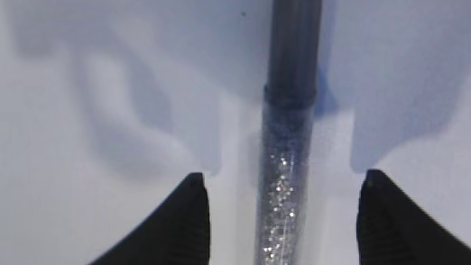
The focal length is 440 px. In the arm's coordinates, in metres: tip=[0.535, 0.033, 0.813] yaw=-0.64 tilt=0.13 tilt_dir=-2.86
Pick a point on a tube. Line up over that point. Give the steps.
Tube: pixel (285, 234)
Spot straight below the gripper: (282, 170)
Offset right in the picture ~ 0.001 m
Offset up in the picture ~ -0.024 m
Picture right, in the arm's axes = (cos(yaw), sin(yaw)) = (cos(-0.64), sin(-0.64)) = (0.802, -0.597)
Picture up, in the arm's axes = (-sin(yaw), cos(yaw)) = (0.597, 0.802)
Move = offset right * picture right + offset up * picture up = 0.001 * (0.802, -0.597) + (-0.024) * (0.597, 0.802) = (-0.014, -0.020) m
Target = tip + move = (0.535, 0.033) + (-0.014, -0.020) = (0.521, 0.013) m
Distance to move = sqrt((-0.014)**2 + (-0.020)**2) = 0.024 m
Lined up before the move (within 0.02 m)? 0.024 >= 0.02, so no
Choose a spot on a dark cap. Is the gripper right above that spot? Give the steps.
Dark cap: pixel (292, 37)
Spot straight below the gripper: (282, 170)
Offset right in the picture ~ 0.002 m
Offset up in the picture ~ 0.039 m
Picture right, in the arm's axes = (cos(yaw), sin(yaw)) = (cos(-0.64), sin(-0.64)) = (0.802, -0.597)
Picture up, in the arm's axes = (-sin(yaw), cos(yaw)) = (0.597, 0.802)
Move = offset right * picture right + offset up * picture up = 0.002 * (0.802, -0.597) + 0.039 * (0.597, 0.802) = (0.025, 0.030) m
Target = tip + move = (0.535, 0.033) + (0.025, 0.030) = (0.560, 0.063) m
Distance to move = sqrt(0.025**2 + 0.030**2) = 0.039 m
Lined up (within 0.02 m)? 0.039 >= 0.02, so no
